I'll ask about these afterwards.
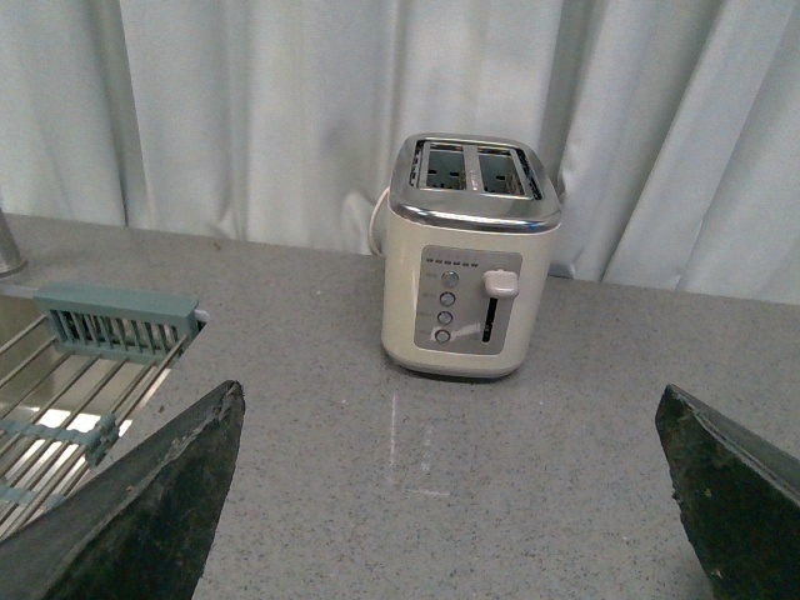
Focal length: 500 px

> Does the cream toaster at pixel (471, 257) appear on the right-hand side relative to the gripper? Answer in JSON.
{"estimate": true}
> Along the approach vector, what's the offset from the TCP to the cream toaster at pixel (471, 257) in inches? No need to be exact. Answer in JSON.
{"estimate_in": 12}
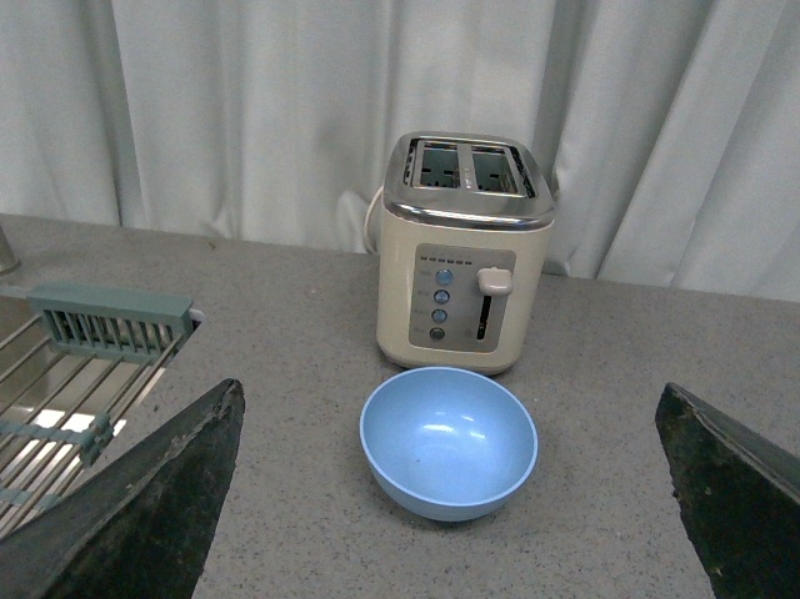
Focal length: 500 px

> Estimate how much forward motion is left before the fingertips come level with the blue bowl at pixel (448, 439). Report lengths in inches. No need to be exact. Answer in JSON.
{"estimate_in": 9}
